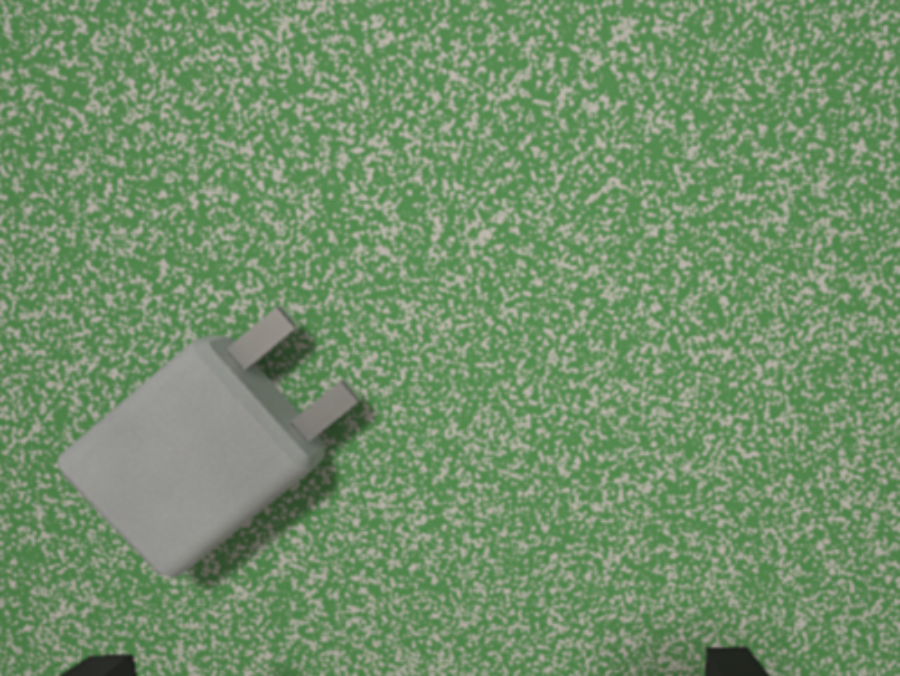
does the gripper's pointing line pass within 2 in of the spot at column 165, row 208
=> No
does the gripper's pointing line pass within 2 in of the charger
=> No
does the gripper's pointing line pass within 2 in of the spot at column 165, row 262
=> No
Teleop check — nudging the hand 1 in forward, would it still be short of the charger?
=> Yes
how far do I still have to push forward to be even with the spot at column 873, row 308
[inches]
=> 2.6
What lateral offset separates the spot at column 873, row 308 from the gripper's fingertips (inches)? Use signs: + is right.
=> 4.0
